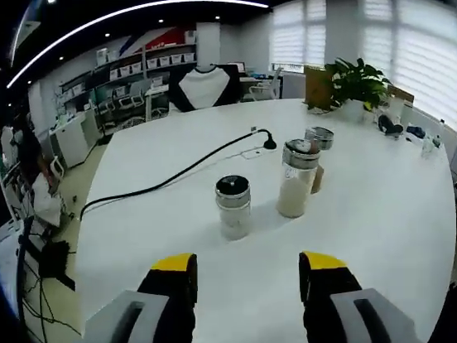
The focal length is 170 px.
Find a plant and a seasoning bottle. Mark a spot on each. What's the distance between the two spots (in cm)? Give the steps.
Plant: pixel (361, 82), depth: about 64.0 cm
Seasoning bottle: pixel (300, 157), depth: about 22.1 cm
Gap in the image plane: about 66.4 cm
Depth gap = 64.0 - 22.1 = 41.9 cm
Distance = sqrt(gap in the image plane^2 + depth gap^2) = sqrt(66.4^2 + 41.9^2) = 78.5 cm
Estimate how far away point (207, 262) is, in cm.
21.9
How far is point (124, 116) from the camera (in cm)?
308.1
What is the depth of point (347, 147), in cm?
52.7
